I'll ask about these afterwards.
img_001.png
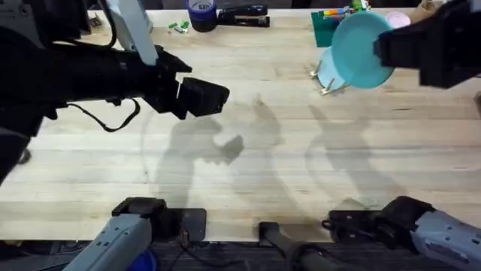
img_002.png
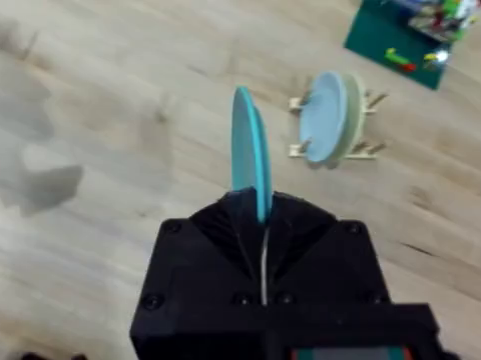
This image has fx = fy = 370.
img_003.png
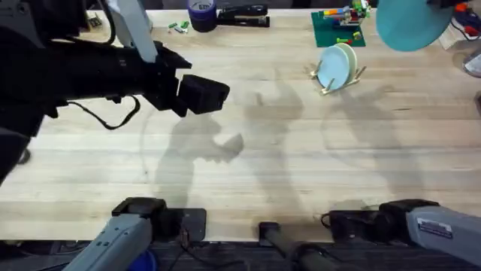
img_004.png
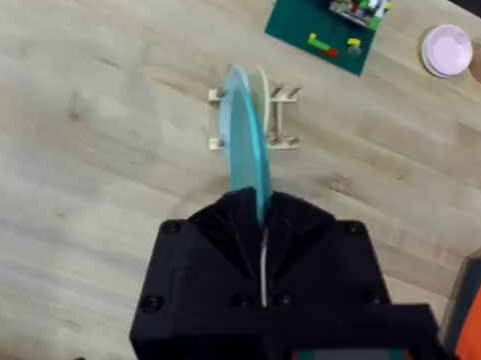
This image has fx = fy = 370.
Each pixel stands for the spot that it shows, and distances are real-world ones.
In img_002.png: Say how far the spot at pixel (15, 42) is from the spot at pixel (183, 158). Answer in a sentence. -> In the real scene, the spot at pixel (15, 42) and the spot at pixel (183, 158) are separated by 271 mm, point to point.
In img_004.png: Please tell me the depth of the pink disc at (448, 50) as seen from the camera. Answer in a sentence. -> The depth of the pink disc at (448, 50) is 563 mm.
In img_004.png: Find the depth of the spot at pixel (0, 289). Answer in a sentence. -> In camera coordinates, the spot at pixel (0, 289) has a depth of 481 mm.
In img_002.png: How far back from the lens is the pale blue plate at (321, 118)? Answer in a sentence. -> The camera sees the pale blue plate at (321, 118) at a depth of 458 mm.
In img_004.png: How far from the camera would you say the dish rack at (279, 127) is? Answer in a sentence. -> From where the picture was taken, the dish rack at (279, 127) is about 525 mm away.
